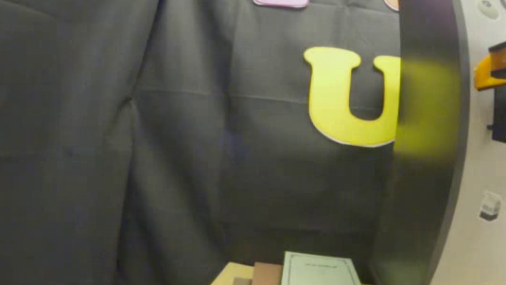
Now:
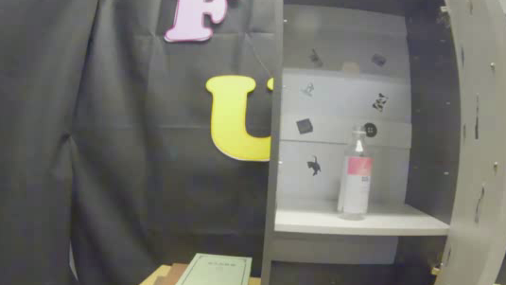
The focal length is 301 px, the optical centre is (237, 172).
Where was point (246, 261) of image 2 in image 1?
[347, 264]
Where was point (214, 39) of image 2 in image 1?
[311, 8]
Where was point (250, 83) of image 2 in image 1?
[354, 59]
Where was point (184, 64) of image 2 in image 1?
[277, 31]
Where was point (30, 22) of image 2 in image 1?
out of view
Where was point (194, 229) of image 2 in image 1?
[275, 223]
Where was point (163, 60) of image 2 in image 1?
[251, 23]
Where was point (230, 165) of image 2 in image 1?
[328, 148]
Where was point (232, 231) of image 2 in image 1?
[320, 227]
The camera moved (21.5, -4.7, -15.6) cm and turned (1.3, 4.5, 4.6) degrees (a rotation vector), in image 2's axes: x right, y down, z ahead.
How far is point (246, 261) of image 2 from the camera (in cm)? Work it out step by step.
In image 1: (347, 264)
Lens distortion: too large to triangulate
Depth by eye: about 86.7 cm
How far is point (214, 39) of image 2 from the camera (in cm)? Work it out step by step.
In image 1: (311, 8)
Lens distortion: too large to triangulate
Depth by eye: about 103.9 cm
